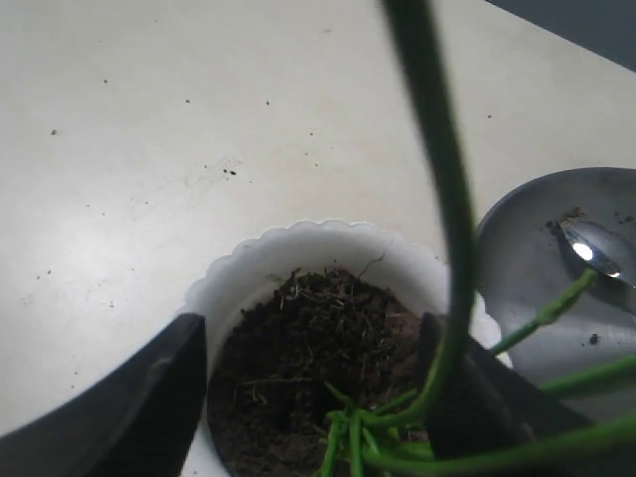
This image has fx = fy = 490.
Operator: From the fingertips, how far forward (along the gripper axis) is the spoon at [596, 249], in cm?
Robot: ~16.2 centimetres
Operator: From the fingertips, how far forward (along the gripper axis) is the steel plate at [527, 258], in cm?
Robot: ~16.1 centimetres
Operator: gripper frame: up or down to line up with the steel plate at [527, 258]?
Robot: Down
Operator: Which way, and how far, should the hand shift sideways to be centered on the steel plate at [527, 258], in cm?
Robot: Right: 12.6 centimetres
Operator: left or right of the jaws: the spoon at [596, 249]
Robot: Right
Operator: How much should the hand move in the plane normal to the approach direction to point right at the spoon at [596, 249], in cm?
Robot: Right: 16.6 centimetres and down: 4.7 centimetres
